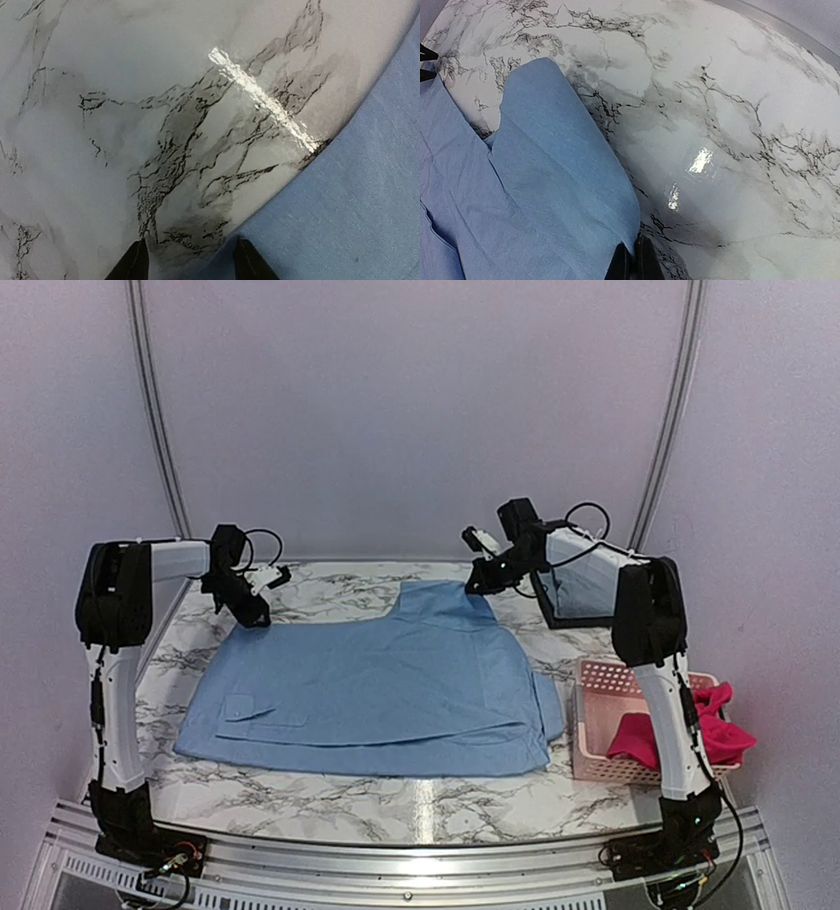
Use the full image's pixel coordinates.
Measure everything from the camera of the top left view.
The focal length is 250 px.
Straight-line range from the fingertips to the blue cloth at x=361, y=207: 76 mm.
